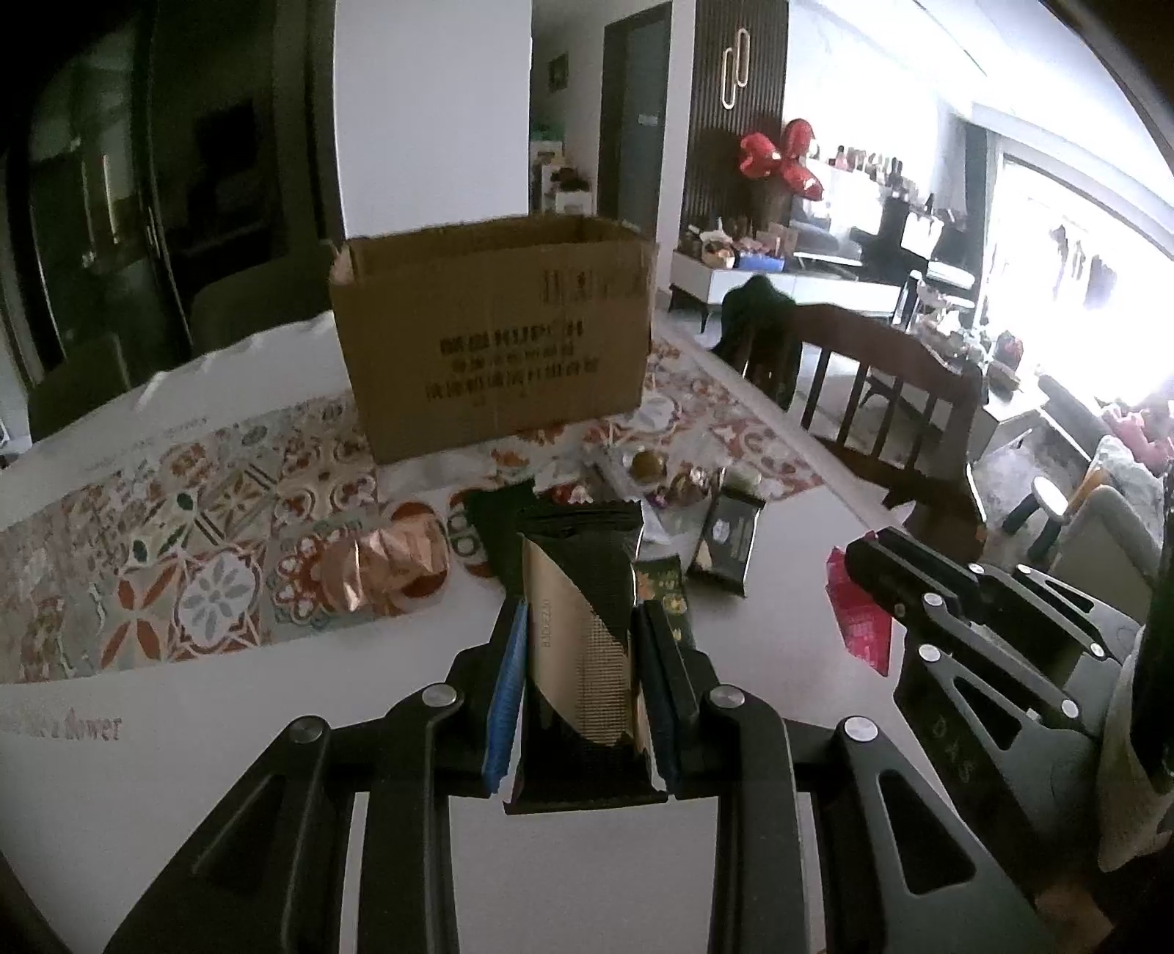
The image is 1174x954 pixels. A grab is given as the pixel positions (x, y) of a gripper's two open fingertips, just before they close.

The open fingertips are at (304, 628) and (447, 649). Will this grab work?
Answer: No

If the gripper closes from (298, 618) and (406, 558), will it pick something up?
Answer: No

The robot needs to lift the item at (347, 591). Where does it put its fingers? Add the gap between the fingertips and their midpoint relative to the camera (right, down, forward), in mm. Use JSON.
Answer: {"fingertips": [[328, 615], [444, 528]], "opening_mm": 90, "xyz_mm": [-114, 42, 245]}

